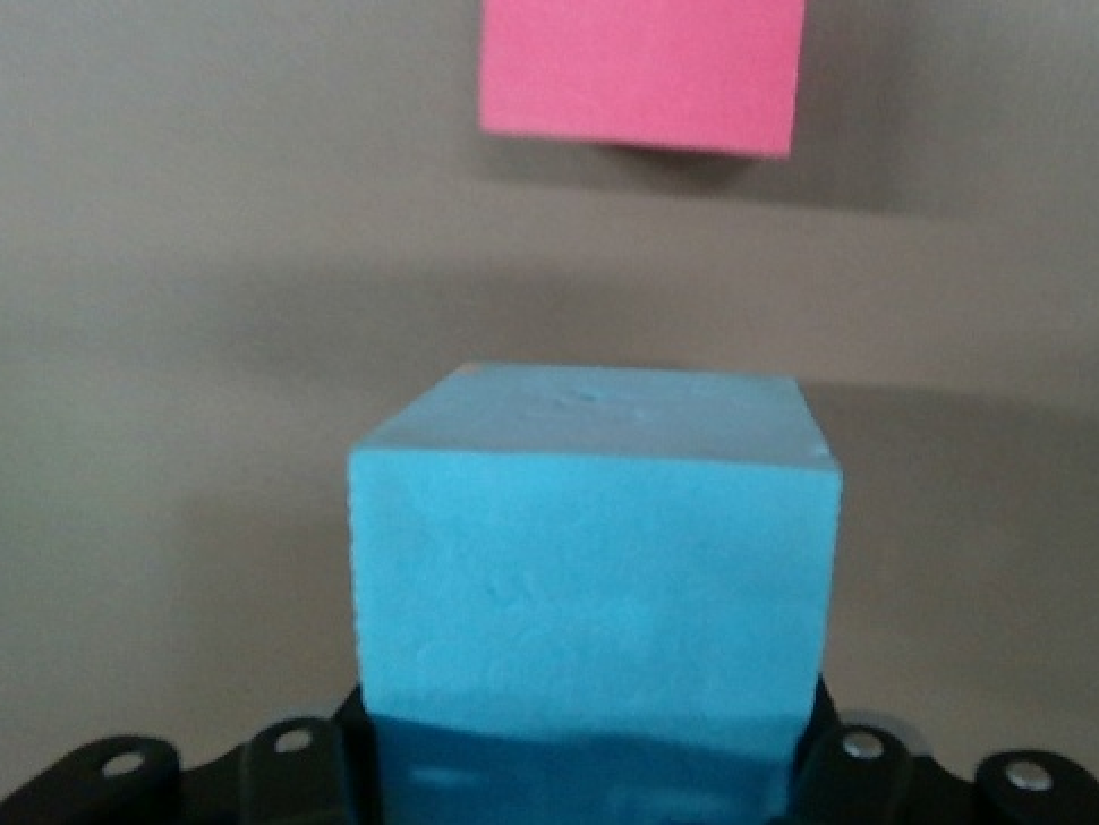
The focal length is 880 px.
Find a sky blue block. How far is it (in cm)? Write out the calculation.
Pixel: (594, 547)
Edge pixels: (356, 600), (821, 633)
Span in pixels = √((821 − 356)² + (633 − 600)²) = 466 px
Real span ≈ 5.9 cm
Distance from the camera = focal length × real span ÷ span in pixels = 880 × 5.9 ÷ 466 = 11.1 cm
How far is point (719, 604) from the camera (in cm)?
10.9
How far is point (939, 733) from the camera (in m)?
0.256
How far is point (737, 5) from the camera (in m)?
0.154
